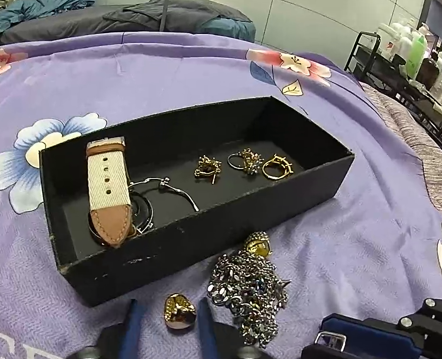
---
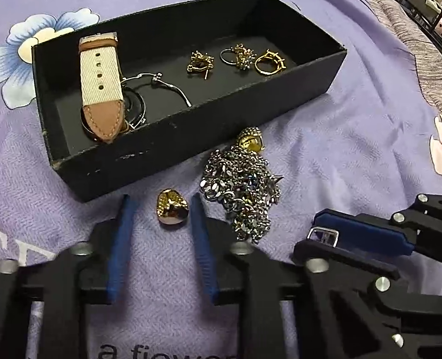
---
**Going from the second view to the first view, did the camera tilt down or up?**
Up.

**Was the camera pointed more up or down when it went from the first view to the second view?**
Down.

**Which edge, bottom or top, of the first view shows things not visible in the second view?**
Top.

